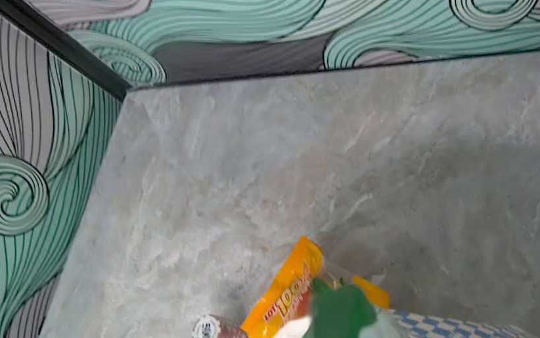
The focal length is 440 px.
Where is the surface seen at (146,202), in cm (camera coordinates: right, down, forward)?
(-19.6, 5.4, 81.0)

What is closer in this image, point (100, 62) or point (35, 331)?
point (35, 331)

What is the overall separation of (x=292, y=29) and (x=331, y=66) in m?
0.092

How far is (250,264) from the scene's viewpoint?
0.657 metres

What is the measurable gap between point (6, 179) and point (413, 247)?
667mm

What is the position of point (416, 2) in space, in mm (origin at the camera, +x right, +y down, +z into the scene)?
(203, -215, 584)

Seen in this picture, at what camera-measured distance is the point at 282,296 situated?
1.755ft

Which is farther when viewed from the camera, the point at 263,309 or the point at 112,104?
the point at 112,104

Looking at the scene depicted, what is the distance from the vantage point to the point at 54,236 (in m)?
0.895

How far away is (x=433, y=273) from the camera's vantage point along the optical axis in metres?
0.514

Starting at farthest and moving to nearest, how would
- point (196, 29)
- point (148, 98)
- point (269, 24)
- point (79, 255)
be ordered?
point (148, 98) → point (79, 255) → point (196, 29) → point (269, 24)

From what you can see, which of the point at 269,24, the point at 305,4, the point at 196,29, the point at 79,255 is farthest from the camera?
the point at 79,255

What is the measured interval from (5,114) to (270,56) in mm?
436

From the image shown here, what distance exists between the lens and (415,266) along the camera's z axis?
528mm

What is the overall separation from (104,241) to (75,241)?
6.8cm

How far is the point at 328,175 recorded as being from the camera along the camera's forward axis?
2.130 feet

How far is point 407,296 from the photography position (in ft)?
1.707

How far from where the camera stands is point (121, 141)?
2.970 ft

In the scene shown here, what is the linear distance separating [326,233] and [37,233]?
533mm

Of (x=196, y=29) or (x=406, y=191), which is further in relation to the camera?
(x=196, y=29)

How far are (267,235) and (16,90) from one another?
491mm

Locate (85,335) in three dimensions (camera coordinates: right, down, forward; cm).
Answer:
(-27.3, 24.1, 75.8)

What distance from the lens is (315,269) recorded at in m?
0.512
